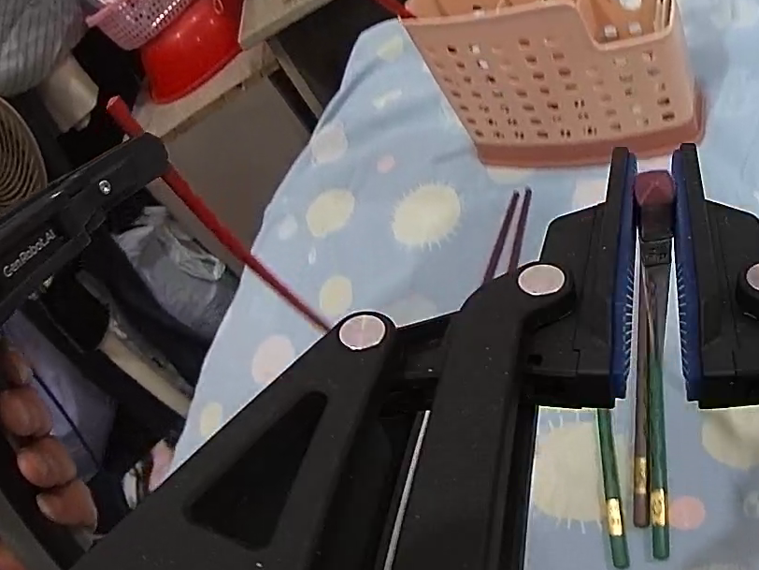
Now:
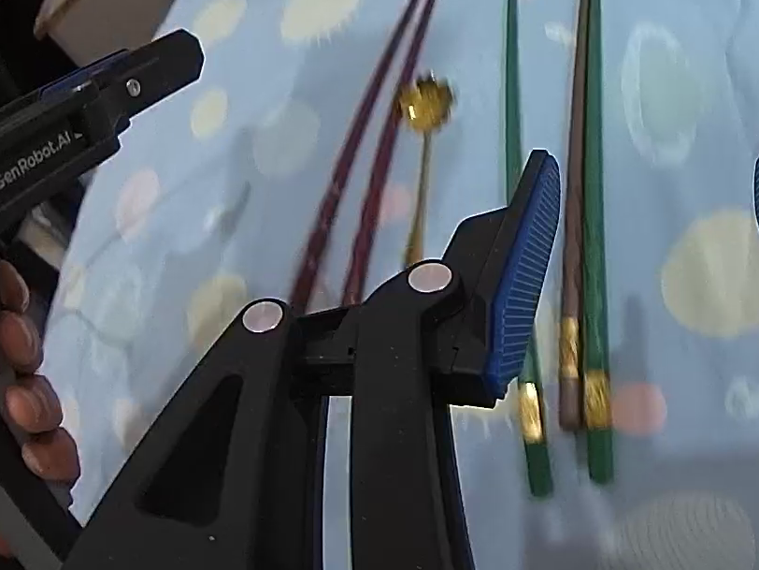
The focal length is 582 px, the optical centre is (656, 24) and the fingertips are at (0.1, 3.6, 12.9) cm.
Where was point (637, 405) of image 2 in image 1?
[686, 511]
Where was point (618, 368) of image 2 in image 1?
[673, 488]
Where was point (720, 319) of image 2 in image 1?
[741, 457]
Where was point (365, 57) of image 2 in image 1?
[472, 264]
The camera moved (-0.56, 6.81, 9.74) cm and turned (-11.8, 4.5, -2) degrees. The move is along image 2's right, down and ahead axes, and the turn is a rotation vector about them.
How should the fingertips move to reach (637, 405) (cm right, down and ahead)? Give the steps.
Same point in image 1: (686, 511)
Lens distortion: too large to triangulate
Depth ~ 16.2 cm
Right of the camera ~ -0.6 cm
Down from the camera ~ 12.6 cm
From the fingertips = (right, down, depth) - fingertips = (-0.6, 12.6, 16.2) - (0.1, 3.6, 12.9) = (-0.7, 9.0, 3.3) cm
Would closing now pinch that exact spot? no
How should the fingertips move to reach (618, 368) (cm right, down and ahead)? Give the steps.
Same point in image 1: (673, 488)
Lens distortion: too large to triangulate
Depth ~ 17.3 cm
Right of the camera ~ -1.3 cm
Down from the camera ~ 11.7 cm
From the fingertips = (right, down, depth) - fingertips = (-1.3, 11.7, 17.3) - (0.1, 3.6, 12.9) = (-1.4, 8.1, 4.4) cm
Would closing now pinch that exact spot? no
